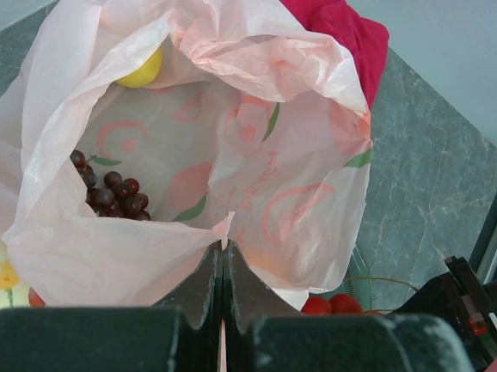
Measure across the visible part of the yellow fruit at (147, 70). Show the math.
Physical size ≈ 5.5 cm
Edge pixels: (126, 86), (162, 59)
Apparent size = √((162 - 126)² + (86 - 59)²) = 45 px
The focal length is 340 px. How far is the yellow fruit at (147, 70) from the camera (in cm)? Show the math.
Distance = focal length · physical size / apparent size = 340 · 5.5 / 45 = 41.6 cm
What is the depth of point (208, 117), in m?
0.436
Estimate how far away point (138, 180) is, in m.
0.405
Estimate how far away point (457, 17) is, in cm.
55.4
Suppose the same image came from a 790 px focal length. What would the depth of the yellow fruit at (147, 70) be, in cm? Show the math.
Distance = focal length · physical size / apparent size = 790 · 5.5 / 45 = 96.6 cm
